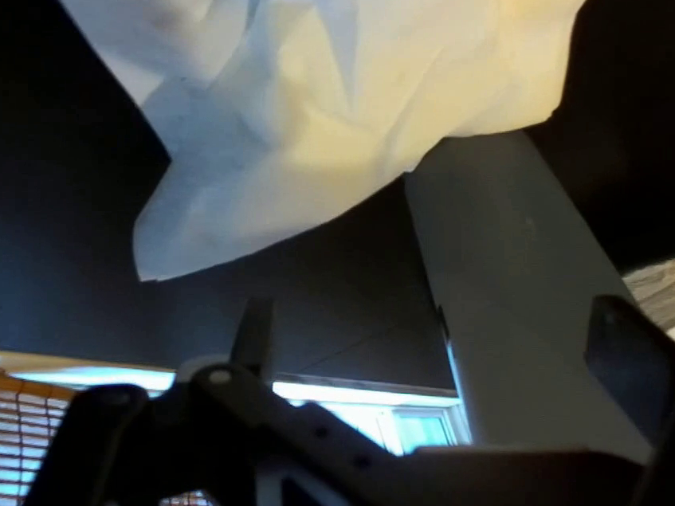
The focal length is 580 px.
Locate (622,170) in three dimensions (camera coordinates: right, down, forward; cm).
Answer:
(18.9, -5.5, 39.2)

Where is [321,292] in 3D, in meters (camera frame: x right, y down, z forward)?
(-0.013, 0.031, 0.456)

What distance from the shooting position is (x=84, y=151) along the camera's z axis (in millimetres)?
241

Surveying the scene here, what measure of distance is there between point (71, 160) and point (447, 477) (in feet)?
0.71

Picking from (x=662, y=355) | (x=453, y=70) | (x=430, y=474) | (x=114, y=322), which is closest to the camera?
(x=430, y=474)

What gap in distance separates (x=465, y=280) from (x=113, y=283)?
0.21 meters

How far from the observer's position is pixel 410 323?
0.59 metres

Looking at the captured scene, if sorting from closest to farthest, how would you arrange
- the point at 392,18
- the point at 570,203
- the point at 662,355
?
1. the point at 662,355
2. the point at 392,18
3. the point at 570,203

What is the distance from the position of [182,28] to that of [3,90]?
0.07 m

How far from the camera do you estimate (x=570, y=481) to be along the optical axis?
3.53 inches

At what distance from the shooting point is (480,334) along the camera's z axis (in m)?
0.27

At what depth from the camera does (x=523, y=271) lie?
0.27 m

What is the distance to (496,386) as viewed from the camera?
0.26 m

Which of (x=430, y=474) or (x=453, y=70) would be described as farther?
(x=453, y=70)

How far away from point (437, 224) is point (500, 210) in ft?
0.11

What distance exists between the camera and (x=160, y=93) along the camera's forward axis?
206 millimetres

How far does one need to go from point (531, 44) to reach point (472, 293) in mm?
112

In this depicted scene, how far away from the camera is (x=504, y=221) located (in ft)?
0.91

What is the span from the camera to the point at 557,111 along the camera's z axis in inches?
12.12

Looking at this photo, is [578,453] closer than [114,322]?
Yes

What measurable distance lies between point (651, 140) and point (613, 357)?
0.27 metres

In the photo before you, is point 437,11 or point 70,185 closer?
point 437,11

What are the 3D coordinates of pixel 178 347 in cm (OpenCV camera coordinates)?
(-13.2, 7.8, 48.1)
